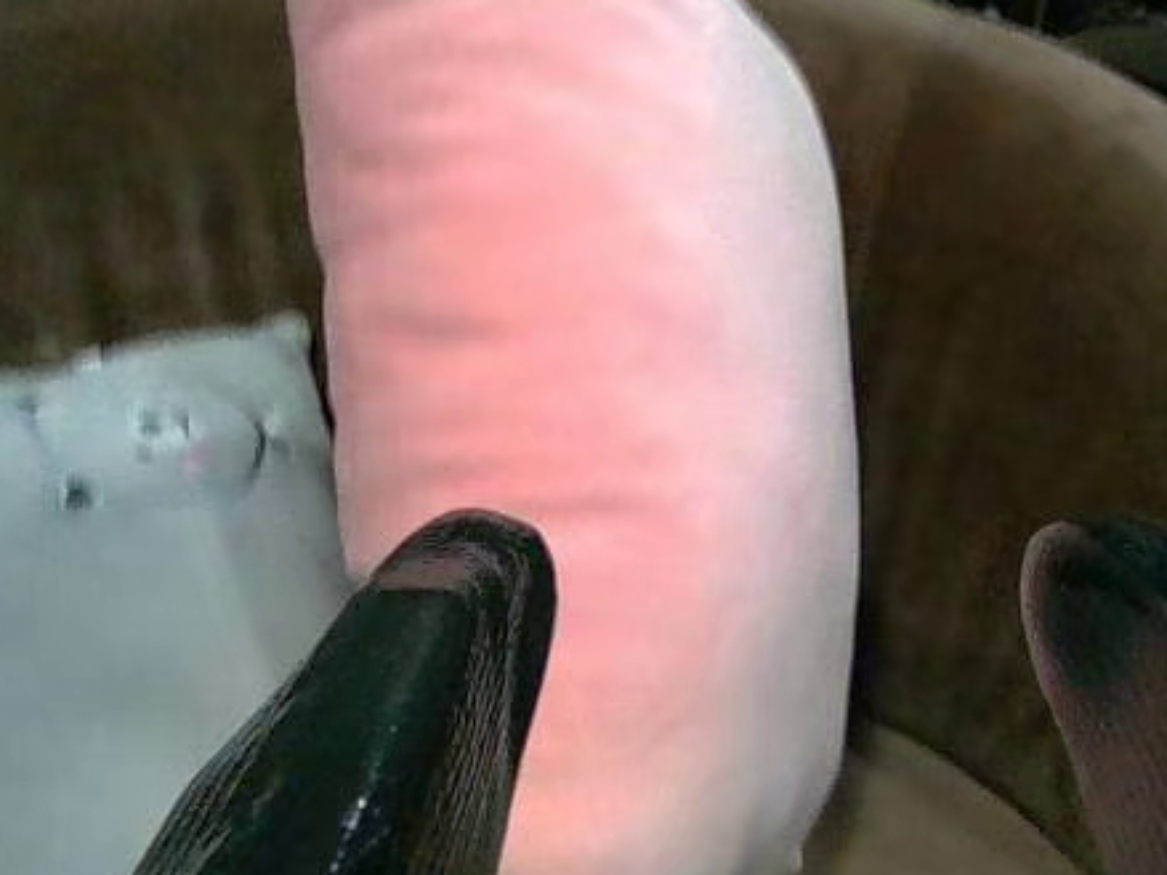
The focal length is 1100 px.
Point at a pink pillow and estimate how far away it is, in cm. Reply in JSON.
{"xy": [578, 230], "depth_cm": 32.1}
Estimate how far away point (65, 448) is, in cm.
37.9
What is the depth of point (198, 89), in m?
0.508
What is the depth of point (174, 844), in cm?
6.2
